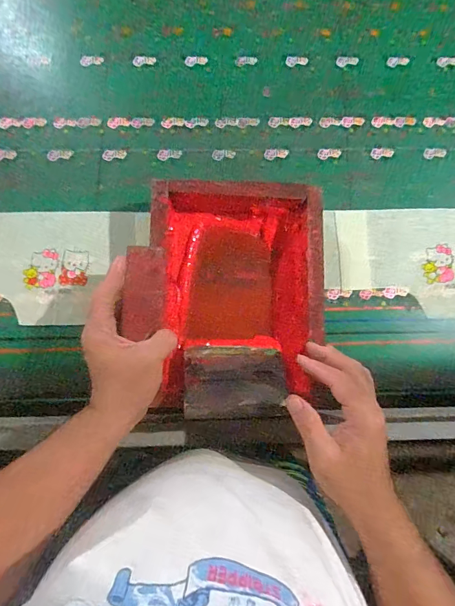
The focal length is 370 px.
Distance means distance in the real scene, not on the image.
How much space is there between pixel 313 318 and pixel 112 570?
30.9 centimetres

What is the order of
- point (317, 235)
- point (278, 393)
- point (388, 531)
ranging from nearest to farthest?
point (388, 531)
point (278, 393)
point (317, 235)

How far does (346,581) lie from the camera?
1.028 feet

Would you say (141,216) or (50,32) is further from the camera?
(50,32)

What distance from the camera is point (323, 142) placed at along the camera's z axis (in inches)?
20.74

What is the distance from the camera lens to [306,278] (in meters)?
0.45

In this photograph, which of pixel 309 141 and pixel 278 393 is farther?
pixel 309 141

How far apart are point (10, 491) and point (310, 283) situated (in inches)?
14.74

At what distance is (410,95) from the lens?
0.56 meters

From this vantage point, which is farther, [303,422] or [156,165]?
[156,165]

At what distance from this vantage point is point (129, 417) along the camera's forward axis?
38.2 centimetres

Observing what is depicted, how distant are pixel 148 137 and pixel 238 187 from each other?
172mm

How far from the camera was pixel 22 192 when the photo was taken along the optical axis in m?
0.52

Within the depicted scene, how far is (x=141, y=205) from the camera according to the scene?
20.20 inches

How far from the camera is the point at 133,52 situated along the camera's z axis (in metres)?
0.55

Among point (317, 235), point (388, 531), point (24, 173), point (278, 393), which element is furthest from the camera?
point (24, 173)

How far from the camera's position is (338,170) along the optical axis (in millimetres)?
526

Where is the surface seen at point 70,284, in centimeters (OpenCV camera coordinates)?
(-20.6, -2.4, 48.1)

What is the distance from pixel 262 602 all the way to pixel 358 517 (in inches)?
4.72

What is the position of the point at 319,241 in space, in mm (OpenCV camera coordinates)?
(112, -75, 448)

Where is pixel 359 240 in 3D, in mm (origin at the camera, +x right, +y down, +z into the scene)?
(179, -85, 501)

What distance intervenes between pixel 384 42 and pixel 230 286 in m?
0.46

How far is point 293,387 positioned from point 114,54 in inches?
21.49
